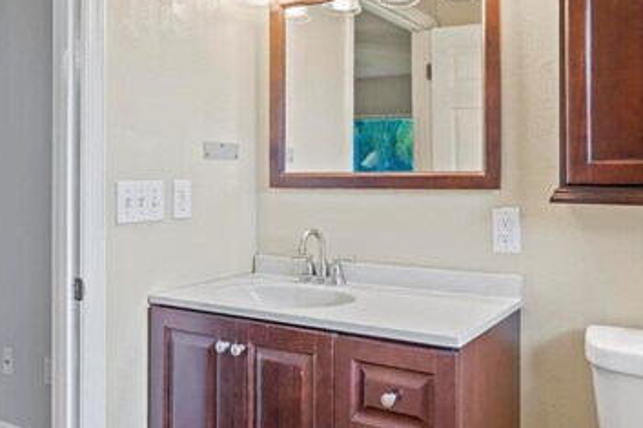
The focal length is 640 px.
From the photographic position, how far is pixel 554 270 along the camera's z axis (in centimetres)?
180

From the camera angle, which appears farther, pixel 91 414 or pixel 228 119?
pixel 228 119

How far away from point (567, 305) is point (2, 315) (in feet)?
8.28

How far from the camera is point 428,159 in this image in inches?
78.8

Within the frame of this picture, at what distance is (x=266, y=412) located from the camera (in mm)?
1735

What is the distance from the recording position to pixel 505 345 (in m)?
1.75

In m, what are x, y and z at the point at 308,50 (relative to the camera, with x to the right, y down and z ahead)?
(-0.04, -0.59, 2.25)

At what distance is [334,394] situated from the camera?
1.62m

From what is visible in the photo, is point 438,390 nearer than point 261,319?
Yes

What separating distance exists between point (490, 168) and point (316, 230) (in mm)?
655

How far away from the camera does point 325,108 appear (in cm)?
224

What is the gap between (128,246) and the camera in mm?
1898

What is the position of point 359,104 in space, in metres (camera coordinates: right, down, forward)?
(0.13, -0.37, 2.14)

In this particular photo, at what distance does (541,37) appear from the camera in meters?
1.78

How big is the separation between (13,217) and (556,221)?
239cm

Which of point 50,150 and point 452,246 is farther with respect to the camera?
point 50,150

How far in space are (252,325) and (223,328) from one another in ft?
0.34

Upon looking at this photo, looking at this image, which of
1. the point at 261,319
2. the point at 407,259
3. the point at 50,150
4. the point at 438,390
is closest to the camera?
the point at 438,390

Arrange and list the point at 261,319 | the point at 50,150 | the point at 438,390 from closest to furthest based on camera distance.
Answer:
the point at 438,390 < the point at 261,319 < the point at 50,150

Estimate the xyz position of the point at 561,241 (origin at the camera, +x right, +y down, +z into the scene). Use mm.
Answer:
(688, 78, 1785)

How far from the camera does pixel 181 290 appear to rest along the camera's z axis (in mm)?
2043

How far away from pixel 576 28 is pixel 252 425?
1.33 m

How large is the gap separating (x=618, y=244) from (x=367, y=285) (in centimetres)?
79
